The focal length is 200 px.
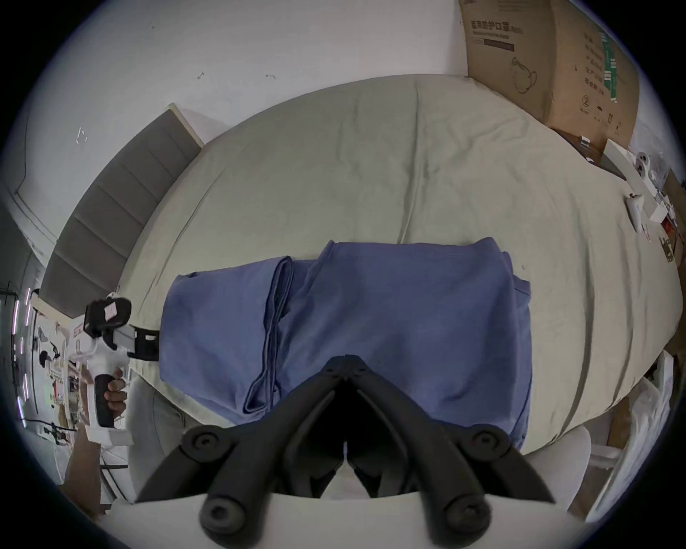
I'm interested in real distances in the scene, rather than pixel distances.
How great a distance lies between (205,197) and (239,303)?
38.5 centimetres

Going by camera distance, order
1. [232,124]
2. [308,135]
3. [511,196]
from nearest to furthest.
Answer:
[511,196] < [308,135] < [232,124]

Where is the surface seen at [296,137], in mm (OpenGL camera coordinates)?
(-112, 326, -404)

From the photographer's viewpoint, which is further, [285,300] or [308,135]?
[308,135]

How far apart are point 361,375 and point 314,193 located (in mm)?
256

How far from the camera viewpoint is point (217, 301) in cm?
20.8

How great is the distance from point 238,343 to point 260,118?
3.088 feet

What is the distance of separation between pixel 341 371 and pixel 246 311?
0.142m

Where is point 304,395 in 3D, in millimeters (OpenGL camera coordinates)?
(-15, -46, -69)

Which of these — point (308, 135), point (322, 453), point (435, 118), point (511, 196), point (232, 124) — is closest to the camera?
point (322, 453)

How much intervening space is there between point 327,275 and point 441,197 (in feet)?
0.532

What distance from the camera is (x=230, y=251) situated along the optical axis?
27.3 cm

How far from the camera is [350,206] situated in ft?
0.799

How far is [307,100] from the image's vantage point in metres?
0.603

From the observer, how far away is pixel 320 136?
37.1cm

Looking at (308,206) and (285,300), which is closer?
(285,300)

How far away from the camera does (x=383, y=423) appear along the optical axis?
59mm

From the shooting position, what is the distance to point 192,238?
13.13 inches

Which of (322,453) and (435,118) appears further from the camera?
(435,118)

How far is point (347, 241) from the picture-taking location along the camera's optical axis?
0.219m

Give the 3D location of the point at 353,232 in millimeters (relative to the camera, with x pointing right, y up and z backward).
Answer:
(11, 47, -223)

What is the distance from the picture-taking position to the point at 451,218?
198 mm

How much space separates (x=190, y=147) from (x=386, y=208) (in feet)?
4.125
